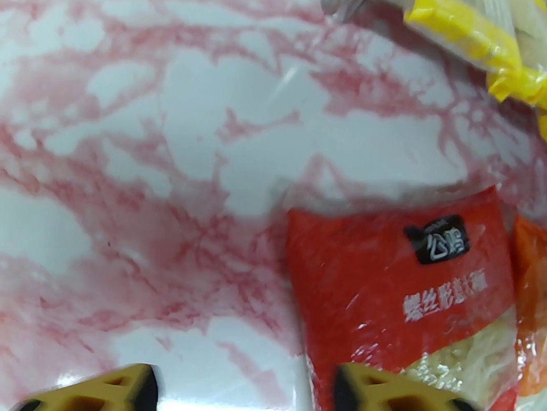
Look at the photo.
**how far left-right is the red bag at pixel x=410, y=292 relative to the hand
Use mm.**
Right: 88 millimetres.

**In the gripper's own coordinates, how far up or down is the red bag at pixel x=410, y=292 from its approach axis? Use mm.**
Down: 23 millimetres.

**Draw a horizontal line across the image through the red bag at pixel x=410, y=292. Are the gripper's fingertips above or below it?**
Below.

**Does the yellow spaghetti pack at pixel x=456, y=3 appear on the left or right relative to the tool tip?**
Right.

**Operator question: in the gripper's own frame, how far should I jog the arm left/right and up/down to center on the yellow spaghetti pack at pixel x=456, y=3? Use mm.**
Right: 121 millimetres and up: 119 millimetres.

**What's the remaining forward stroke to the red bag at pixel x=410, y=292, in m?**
0.052 metres.

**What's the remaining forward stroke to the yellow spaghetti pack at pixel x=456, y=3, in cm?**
9.8 centimetres.

